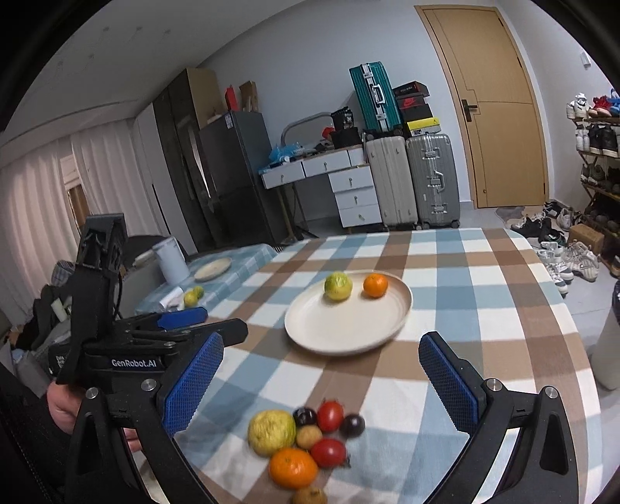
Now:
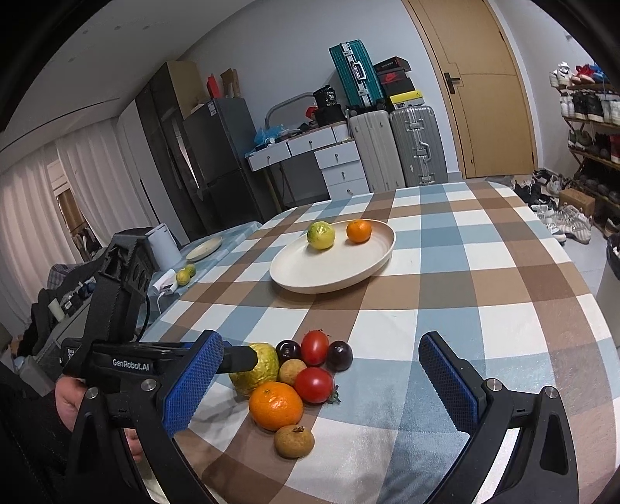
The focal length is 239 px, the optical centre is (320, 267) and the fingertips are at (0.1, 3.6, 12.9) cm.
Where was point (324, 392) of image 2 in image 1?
[338, 460]
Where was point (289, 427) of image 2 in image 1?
[306, 490]
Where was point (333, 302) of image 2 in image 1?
[347, 365]
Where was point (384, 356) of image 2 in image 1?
[394, 427]
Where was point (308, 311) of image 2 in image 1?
[322, 372]
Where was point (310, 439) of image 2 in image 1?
[324, 500]
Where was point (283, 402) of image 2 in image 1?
[302, 469]
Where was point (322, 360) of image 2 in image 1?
[336, 428]
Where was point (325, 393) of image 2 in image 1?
[339, 461]
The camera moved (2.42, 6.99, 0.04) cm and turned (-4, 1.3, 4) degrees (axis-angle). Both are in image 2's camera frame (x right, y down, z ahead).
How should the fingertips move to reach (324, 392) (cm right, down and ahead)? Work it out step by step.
Same point in image 1: (338, 460)
Lens distortion: too large to triangulate
Depth by eye ≈ 20.0 cm
Right of the camera ≈ 0.3 cm
Down from the camera ≈ 11.6 cm
Offset = (right, down, depth) - fingertips = (0.3, 11.6, 20.0) - (0.1, 3.6, 12.9) = (0.2, 8.0, 7.1) cm
Between the fingers? no
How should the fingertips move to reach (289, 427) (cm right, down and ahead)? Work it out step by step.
Same point in image 1: (306, 490)
Lens distortion: too large to triangulate
Depth by eye ≈ 16.9 cm
Right of the camera ≈ -2.7 cm
Down from the camera ≈ 13.7 cm
Offset = (right, down, depth) - fingertips = (-2.7, 13.7, 16.9) - (0.1, 3.6, 12.9) = (-2.8, 10.1, 4.0) cm
Between the fingers? no
